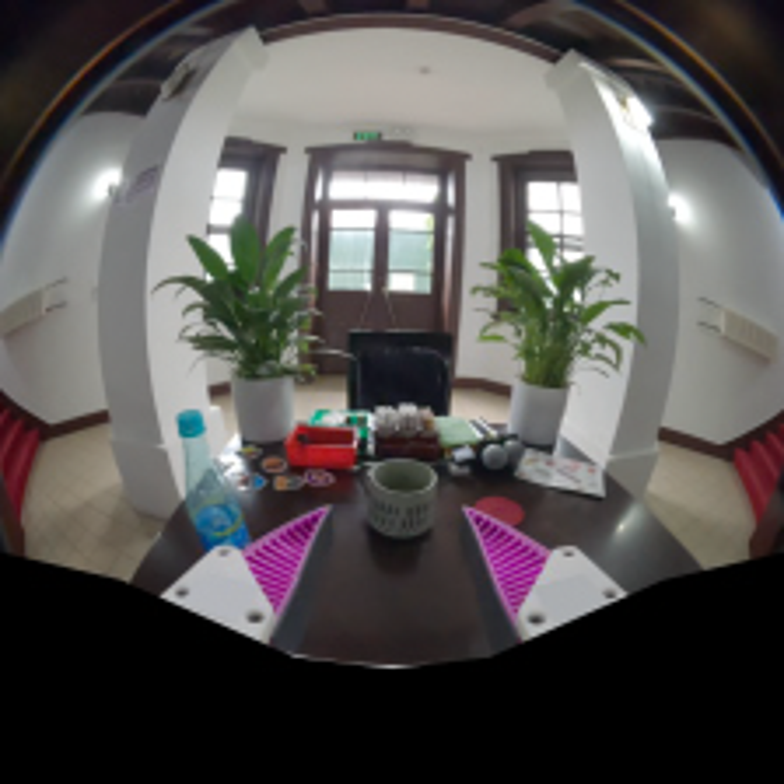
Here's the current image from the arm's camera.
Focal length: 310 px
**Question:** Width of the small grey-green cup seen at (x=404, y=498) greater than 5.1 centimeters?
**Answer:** Yes

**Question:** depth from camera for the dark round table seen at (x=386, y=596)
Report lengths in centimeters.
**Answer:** ~31.7 centimeters

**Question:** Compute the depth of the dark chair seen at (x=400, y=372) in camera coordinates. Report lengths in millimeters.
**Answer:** ~1134 millimeters

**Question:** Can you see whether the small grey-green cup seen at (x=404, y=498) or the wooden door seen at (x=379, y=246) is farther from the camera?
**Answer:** The wooden door

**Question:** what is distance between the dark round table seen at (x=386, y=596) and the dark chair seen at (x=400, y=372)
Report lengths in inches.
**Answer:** ~34.6 inches

